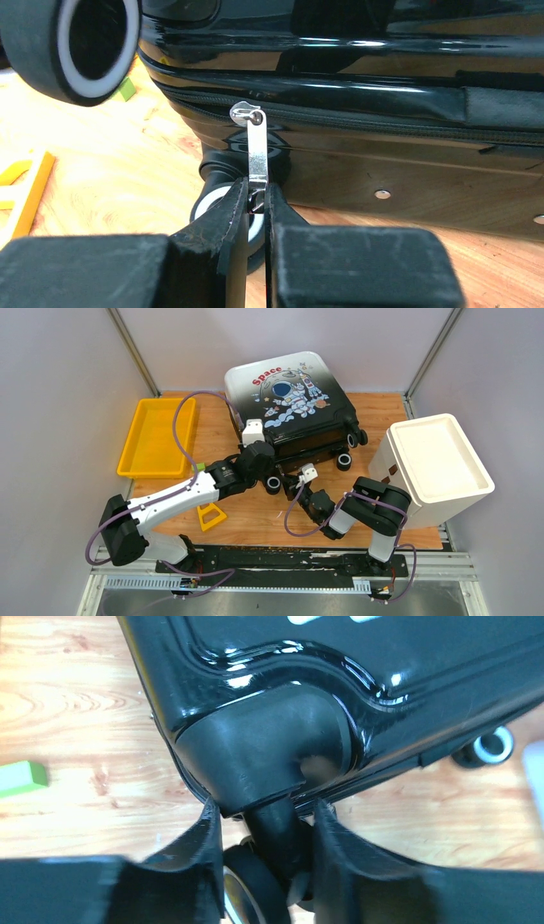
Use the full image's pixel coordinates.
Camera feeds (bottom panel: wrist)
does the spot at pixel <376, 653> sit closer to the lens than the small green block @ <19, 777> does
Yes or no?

yes

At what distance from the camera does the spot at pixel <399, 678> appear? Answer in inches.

5 inches

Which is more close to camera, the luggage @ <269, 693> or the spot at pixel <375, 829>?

the luggage @ <269, 693>

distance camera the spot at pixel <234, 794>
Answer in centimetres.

12 centimetres

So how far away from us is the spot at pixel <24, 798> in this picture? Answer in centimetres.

30 centimetres

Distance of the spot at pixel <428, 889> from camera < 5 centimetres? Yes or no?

yes

